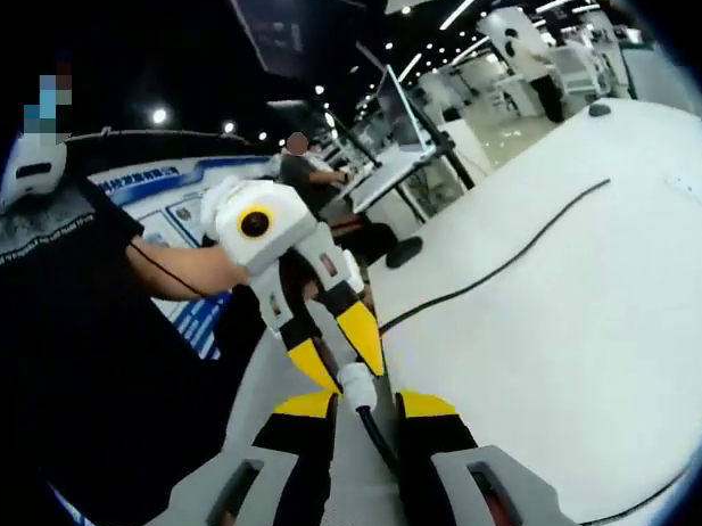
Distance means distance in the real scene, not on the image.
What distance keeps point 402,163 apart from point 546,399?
2.074ft

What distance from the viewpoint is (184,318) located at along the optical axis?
1309 mm

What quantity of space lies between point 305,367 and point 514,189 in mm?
526

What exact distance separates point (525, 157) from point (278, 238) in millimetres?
667

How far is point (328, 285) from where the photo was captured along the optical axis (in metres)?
0.17

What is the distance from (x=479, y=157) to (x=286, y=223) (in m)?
2.08

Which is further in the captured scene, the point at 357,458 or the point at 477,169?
the point at 477,169

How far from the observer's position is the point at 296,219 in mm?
157

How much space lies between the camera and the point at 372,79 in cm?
390.3

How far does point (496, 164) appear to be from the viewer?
2239 millimetres

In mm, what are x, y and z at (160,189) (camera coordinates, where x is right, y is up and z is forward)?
(-1725, 695, 1605)

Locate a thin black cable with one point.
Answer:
(374,435)

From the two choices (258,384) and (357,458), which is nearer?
(357,458)

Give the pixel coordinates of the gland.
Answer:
[357,386]

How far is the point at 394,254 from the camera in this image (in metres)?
0.54

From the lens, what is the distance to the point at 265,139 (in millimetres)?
3587

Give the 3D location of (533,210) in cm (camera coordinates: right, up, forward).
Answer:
(32.6, 10.1, 33.5)

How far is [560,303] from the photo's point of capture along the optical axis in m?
0.19

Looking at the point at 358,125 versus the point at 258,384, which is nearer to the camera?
the point at 258,384
